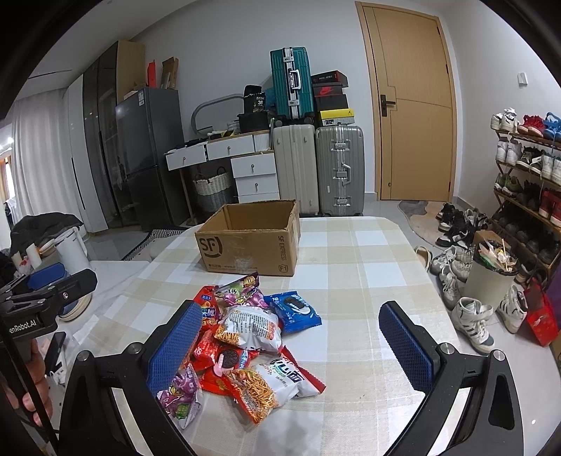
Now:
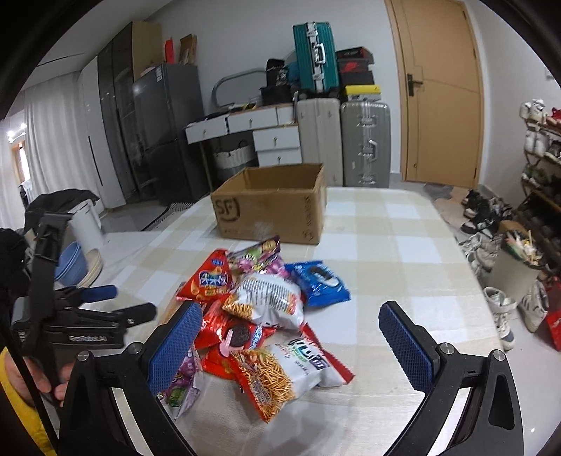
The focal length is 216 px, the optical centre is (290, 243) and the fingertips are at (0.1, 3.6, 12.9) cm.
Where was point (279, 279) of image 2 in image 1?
[259, 310]
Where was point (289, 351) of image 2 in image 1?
[271, 369]
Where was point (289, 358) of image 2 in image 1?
[271, 374]
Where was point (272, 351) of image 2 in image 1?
[257, 370]
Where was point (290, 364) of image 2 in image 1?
[272, 379]
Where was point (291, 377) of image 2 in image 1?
[274, 389]
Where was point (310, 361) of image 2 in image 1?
[288, 376]
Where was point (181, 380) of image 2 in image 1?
[184, 398]
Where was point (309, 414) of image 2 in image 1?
[290, 419]
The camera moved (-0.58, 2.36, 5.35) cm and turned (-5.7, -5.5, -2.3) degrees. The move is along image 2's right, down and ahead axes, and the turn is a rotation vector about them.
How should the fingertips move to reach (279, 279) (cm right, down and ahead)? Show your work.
Match in image 1: (259, 310)
Lens distortion: small
With the camera's turn undone = (259, 310) rotated by (5.7, 5.5, 2.3) degrees = (278, 286)
Parallax in y = 286 - 279 = 7 px, too small to triangulate
Depth: about 28.3 cm
Right of the camera = (x - centre x) * depth / focal length = (279 - 290) * 28.3 / 216 = -1.4 cm
Down from the camera = (y - centre y) * depth / focal length = (279 - 243) * 28.3 / 216 = 4.7 cm
From the fingertips = (right, down, depth) - fingertips = (-1.4, 4.7, 28.3) - (0.1, 3.6, 12.9) = (-1.5, 1.1, 15.4) cm
Would closing now pinch that exact spot? no
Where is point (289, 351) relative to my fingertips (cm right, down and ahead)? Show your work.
Match in image 1: (271, 369)
Lens distortion: too large to triangulate
Depth: about 19.6 cm
Right of the camera: about -0.1 cm
Down from the camera: about 10.8 cm
From the fingertips = (right, down, depth) - fingertips = (-0.1, 10.8, 19.6) - (0.1, 3.6, 12.9) = (-0.2, 7.2, 6.7) cm
Would closing now pinch that exact spot? no
